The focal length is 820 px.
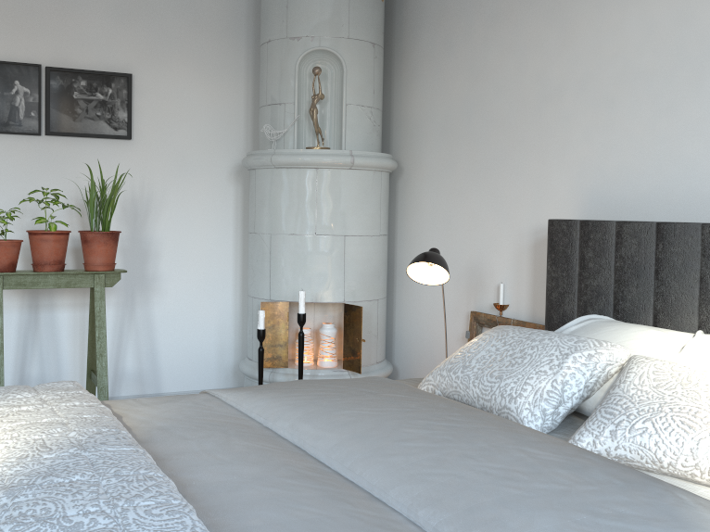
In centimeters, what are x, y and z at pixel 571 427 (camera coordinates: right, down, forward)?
(54, 41, 209)

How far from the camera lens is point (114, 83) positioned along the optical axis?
4.06m

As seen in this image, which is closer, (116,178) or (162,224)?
(116,178)

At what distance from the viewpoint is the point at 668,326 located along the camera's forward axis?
2.52m

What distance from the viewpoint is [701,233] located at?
2.42 m

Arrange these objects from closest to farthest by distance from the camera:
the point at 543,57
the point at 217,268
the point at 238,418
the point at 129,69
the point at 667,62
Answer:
the point at 238,418, the point at 667,62, the point at 543,57, the point at 129,69, the point at 217,268

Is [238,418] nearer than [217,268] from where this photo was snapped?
Yes

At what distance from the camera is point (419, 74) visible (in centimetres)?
409

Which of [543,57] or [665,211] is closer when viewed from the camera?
[665,211]

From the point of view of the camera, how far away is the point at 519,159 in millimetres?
3398

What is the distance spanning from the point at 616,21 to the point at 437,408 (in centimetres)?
172

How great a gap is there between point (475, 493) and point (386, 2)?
11.4ft

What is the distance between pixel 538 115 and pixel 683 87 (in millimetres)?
710

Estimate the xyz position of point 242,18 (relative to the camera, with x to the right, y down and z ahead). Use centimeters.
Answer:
(-60, -133, 436)

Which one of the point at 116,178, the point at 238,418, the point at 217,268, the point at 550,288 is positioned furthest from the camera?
the point at 217,268

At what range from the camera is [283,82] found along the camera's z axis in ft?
12.8

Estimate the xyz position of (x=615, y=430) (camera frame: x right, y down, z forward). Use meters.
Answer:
(0.55, 0.35, 1.76)

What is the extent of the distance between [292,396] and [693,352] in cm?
100

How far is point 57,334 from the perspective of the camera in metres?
4.04

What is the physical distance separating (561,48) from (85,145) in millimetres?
2315

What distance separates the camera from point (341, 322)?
409 cm

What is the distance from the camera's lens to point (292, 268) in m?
3.85

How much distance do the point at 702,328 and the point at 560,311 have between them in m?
0.60
